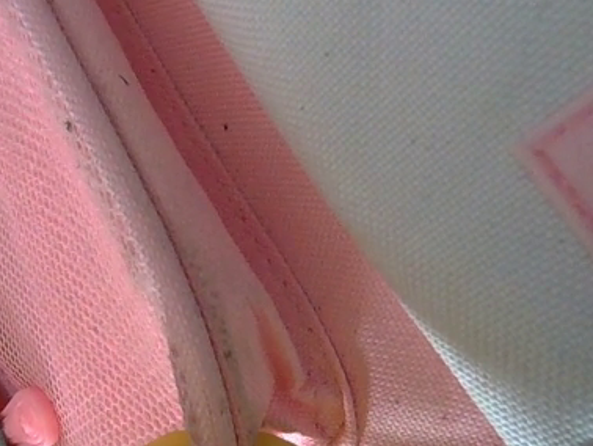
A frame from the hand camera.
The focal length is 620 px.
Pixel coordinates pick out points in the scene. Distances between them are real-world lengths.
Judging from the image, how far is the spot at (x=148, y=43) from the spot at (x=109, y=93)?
0.03 m
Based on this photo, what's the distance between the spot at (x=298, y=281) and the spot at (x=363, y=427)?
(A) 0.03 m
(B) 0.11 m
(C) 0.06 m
(A)
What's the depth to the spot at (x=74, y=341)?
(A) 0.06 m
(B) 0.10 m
(B)
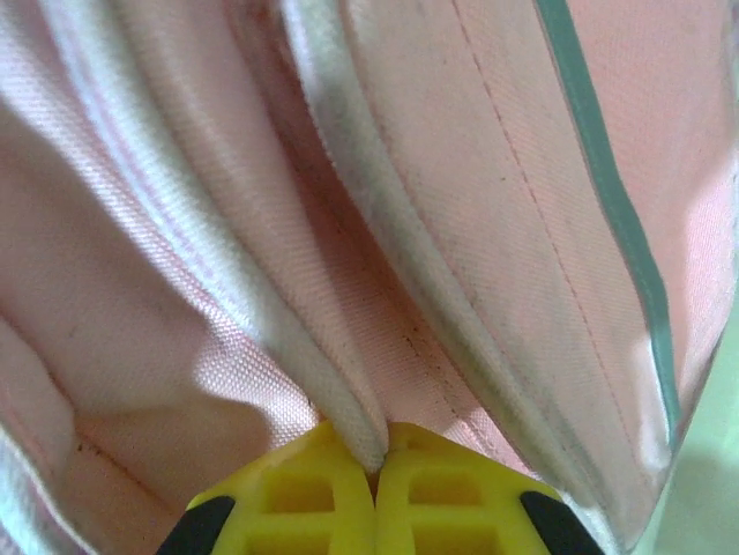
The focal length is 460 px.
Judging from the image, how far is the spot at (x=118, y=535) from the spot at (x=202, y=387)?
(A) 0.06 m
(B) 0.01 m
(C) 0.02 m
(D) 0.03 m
(D)
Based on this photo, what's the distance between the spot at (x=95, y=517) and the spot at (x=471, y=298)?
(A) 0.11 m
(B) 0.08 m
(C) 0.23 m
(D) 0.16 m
(B)
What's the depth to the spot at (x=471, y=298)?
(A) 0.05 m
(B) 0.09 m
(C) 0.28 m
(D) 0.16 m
(B)
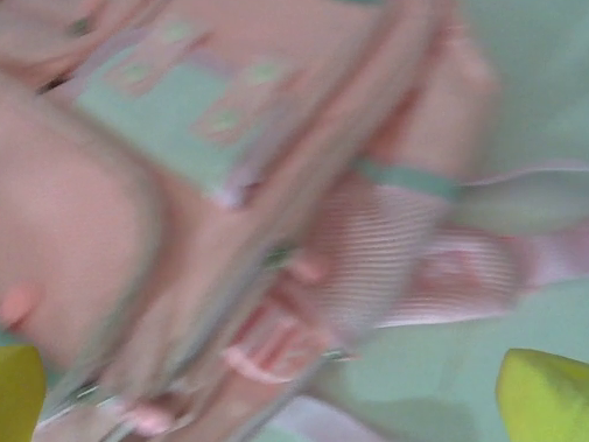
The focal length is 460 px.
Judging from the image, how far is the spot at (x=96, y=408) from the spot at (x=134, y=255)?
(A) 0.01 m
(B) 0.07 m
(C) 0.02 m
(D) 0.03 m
(B)
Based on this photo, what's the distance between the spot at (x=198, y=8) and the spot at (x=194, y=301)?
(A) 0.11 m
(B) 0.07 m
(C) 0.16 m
(C)
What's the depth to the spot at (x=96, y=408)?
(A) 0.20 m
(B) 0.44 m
(A)
